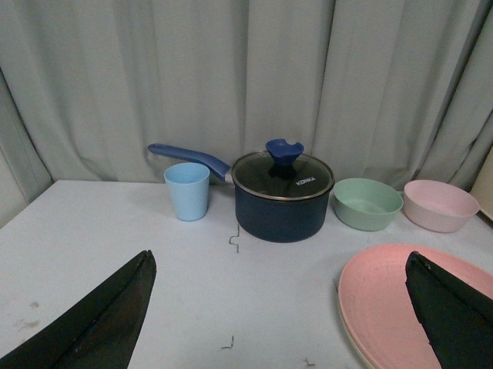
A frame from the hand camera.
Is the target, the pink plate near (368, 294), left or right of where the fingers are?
right
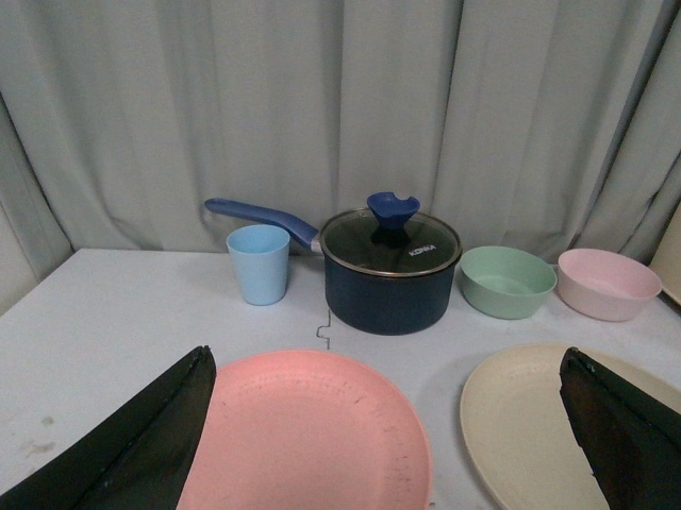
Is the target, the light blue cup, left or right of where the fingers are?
left
